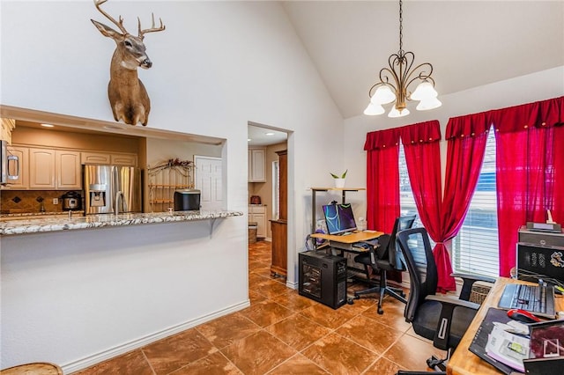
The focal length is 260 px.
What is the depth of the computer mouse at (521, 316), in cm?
123.5
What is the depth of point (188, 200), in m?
2.924
